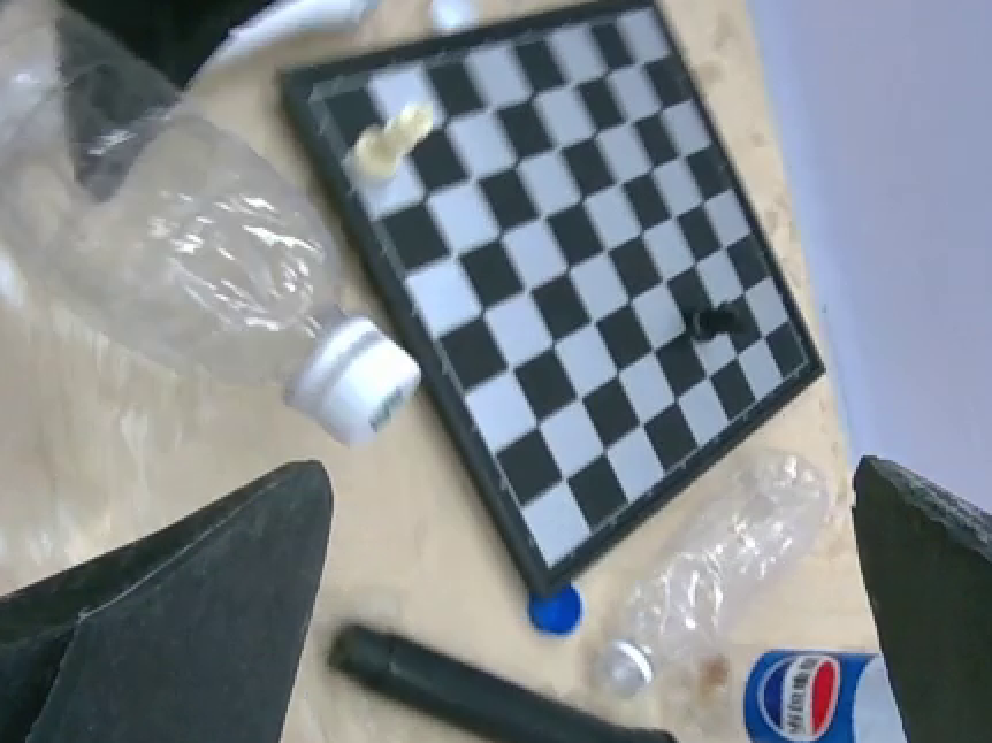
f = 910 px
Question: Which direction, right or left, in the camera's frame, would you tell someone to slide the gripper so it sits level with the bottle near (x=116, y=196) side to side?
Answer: left

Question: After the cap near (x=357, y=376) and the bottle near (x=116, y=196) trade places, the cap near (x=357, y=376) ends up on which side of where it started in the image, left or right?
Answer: left

